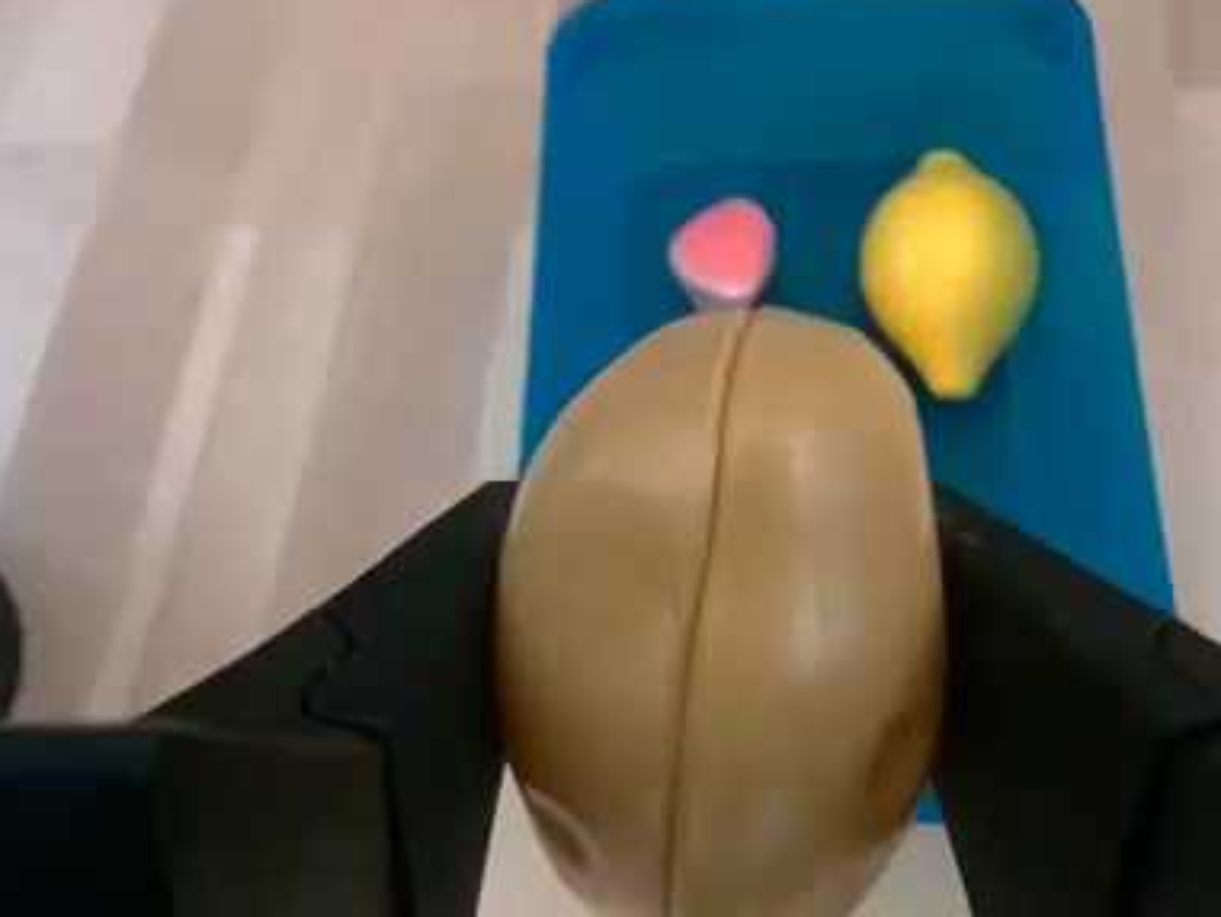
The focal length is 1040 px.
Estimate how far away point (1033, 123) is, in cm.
26.7
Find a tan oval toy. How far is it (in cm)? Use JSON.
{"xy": [719, 597], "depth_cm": 7.6}
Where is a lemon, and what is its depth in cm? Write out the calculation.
Pixel: (946, 248)
Edge pixels: (881, 203), (1012, 334)
Size in pixels = sqrt((1012 - 881)^2 + (334 - 203)^2) = 185 px
True size: about 4.5 cm
Depth = focal length * true size / size in pixels = 1040 * 4.5 / 185 = 25.3 cm
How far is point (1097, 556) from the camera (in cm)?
23.3
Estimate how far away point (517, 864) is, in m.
0.25
